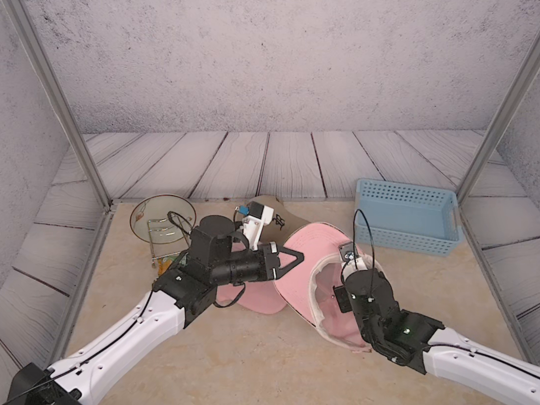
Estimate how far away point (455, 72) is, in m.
0.94
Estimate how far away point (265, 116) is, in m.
1.04
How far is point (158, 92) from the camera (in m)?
0.99
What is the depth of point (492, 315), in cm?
97.2
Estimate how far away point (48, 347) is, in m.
0.95
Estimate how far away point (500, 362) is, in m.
0.50
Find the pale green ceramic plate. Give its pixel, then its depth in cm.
(149, 220), 100.6 cm
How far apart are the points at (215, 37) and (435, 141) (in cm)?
69.2
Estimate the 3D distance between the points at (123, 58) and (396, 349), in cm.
88.7
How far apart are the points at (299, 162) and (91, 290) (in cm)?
70.7
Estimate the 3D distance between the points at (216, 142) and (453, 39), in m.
0.66
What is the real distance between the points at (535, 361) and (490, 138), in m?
0.60
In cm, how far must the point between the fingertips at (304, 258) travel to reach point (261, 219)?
11.6
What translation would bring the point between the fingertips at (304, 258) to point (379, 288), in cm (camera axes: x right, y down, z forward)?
10.4, 3.6, -13.0
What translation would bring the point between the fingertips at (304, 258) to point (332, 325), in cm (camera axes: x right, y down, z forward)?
6.7, 14.7, 7.3
